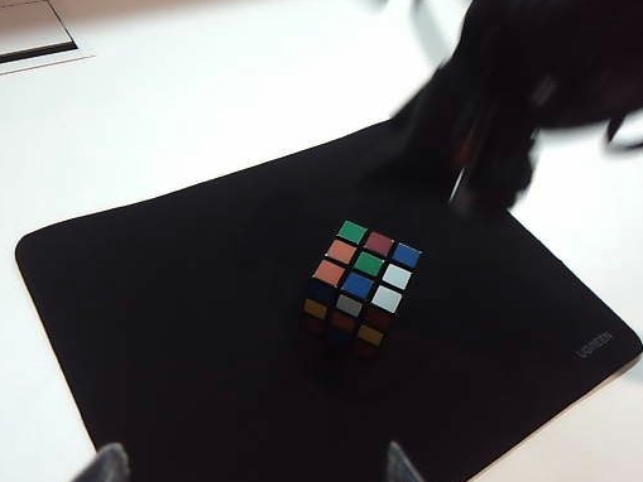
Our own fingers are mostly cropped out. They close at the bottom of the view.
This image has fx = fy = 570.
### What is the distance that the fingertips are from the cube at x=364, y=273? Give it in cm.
It measures 26.5 cm.

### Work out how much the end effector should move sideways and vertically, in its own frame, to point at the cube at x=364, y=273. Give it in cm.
You'd move 4.1 cm to the right and 11.1 cm down.

